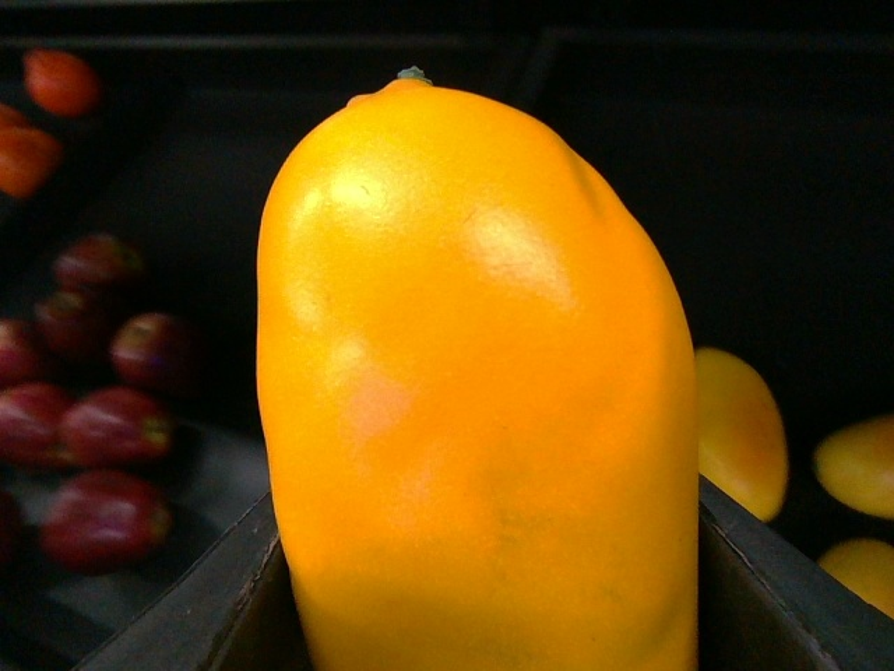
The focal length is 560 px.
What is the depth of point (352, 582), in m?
0.063
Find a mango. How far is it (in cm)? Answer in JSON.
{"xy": [475, 406], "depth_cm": 6.2}
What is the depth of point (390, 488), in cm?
6.2
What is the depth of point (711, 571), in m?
0.077
